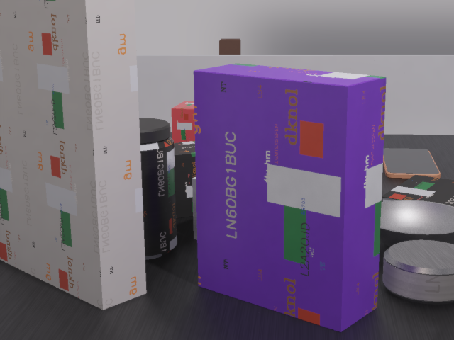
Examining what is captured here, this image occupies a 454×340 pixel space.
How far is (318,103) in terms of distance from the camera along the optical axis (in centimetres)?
63.5

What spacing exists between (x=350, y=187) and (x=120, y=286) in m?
0.236

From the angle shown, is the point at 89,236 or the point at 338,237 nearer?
the point at 338,237

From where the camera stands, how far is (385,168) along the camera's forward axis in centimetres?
116.8

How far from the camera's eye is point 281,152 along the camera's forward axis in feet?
2.196

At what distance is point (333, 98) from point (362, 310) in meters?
0.197

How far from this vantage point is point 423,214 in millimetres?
915

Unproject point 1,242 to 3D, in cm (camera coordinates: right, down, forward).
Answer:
(-23.8, 7.7, 83.2)

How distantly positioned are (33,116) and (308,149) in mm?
266

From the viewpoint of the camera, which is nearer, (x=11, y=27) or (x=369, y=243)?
(x=369, y=243)

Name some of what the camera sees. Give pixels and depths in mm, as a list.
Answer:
- bowl (416,222): 912 mm
- phone (408,163): 1191 mm

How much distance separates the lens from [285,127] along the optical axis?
66.1cm

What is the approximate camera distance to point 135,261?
0.735 metres

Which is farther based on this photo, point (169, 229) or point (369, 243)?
point (169, 229)

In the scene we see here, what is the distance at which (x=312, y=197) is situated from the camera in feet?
2.161

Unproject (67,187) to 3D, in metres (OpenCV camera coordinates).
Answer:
(-0.147, 0.016, 0.721)

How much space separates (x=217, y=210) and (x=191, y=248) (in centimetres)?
15.1

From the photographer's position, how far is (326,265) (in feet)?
2.178
